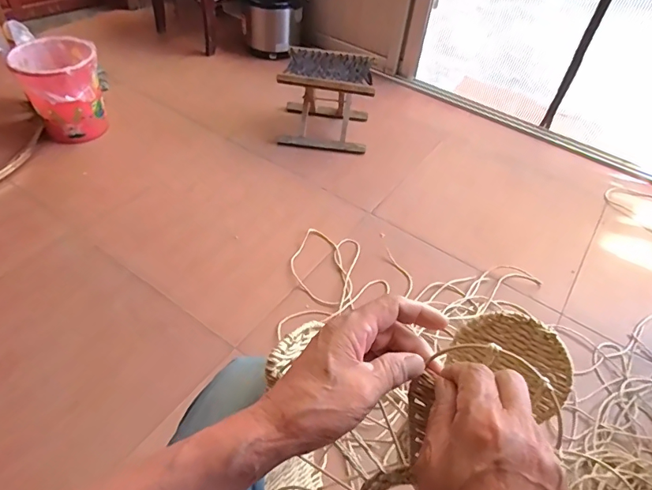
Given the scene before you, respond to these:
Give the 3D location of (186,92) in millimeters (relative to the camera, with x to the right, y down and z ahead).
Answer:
(-524, -574, 1675)

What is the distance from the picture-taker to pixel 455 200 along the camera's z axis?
1409mm

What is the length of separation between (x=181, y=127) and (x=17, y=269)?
68.0cm

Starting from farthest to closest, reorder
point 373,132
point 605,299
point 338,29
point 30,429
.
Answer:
point 338,29 → point 373,132 → point 605,299 → point 30,429

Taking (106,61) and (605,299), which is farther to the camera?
(106,61)

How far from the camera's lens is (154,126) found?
4.950 ft

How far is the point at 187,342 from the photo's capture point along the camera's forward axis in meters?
1.025

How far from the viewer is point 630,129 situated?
5.166 feet

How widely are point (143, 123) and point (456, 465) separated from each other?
151.9cm

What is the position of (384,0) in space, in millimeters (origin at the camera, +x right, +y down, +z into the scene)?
(236, -979, 1785)

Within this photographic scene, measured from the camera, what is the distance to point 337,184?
1445 millimetres

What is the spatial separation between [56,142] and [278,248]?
82.8 centimetres

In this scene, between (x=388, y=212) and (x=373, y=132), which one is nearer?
(x=388, y=212)

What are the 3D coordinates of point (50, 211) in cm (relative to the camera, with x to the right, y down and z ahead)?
(-77.0, -9.4, 124.3)

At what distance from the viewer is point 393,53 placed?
6.082ft

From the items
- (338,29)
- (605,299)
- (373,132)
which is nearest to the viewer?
(605,299)

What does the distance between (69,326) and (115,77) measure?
40.83 inches

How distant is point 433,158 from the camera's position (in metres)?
1.546

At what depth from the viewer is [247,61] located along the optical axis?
195.0cm

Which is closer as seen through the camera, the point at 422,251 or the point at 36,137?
the point at 422,251

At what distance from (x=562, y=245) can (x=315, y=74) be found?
0.923 metres

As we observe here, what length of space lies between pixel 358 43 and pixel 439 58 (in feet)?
2.045

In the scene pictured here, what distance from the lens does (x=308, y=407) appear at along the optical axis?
0.305m
